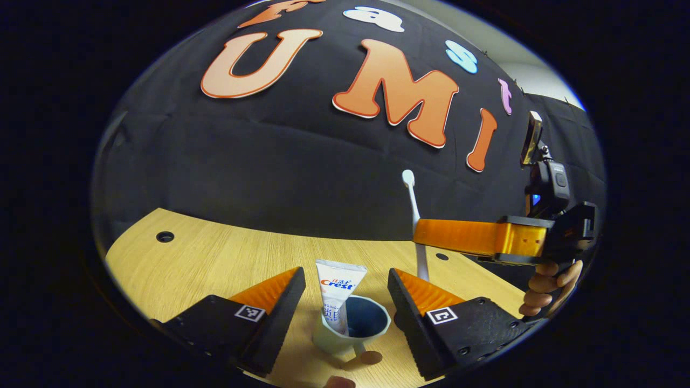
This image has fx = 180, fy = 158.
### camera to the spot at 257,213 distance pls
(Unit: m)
Around 0.460 m

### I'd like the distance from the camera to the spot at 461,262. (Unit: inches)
Around 21.1 in

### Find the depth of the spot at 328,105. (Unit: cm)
Around 40.6 cm

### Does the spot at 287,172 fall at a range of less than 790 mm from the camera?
Yes

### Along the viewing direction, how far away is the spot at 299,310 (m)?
Around 0.247 m

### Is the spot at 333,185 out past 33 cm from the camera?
Yes

